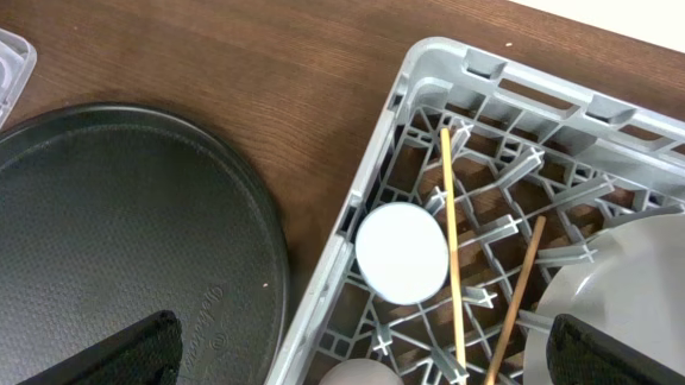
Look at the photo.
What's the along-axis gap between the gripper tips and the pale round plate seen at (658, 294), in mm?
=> 161 mm
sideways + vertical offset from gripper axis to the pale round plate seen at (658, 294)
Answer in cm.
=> 22.3 cm to the right, then 12.0 cm down
